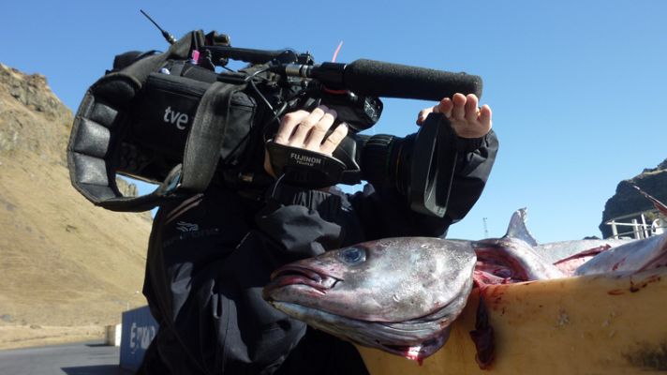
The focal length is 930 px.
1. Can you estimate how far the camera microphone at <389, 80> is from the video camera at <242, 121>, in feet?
0.8 ft
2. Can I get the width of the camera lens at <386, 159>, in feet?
0.3 ft
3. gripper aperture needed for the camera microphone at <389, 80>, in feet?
0.2 ft
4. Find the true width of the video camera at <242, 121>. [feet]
0.7 ft
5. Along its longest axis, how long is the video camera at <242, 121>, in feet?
2.0 ft
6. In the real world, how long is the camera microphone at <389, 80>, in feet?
1.0 ft
